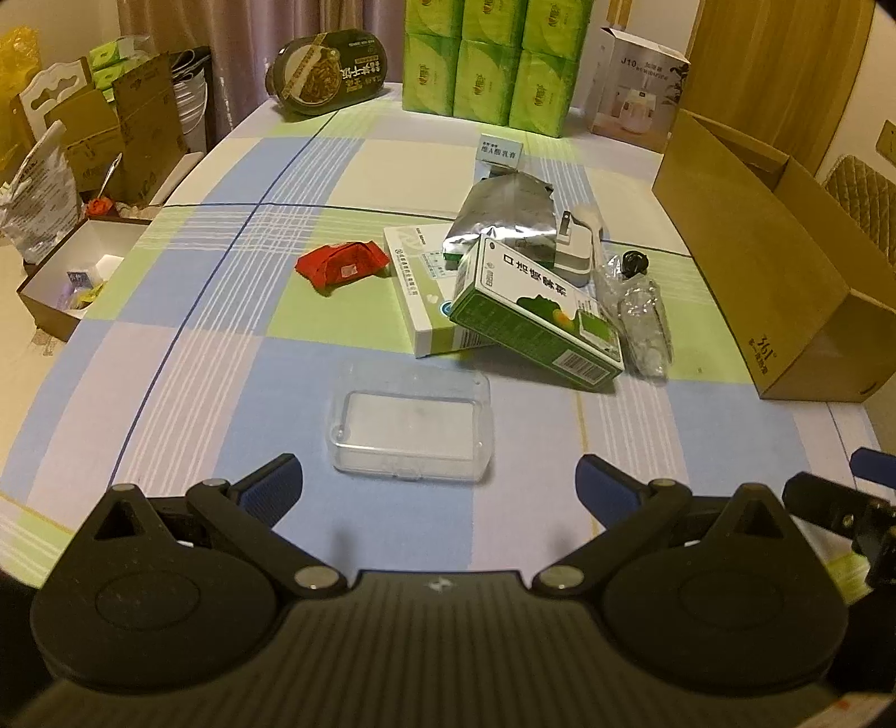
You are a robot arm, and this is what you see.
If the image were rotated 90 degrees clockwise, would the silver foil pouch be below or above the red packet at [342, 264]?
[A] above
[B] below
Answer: B
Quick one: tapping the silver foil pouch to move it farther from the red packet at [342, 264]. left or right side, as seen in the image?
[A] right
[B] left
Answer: B
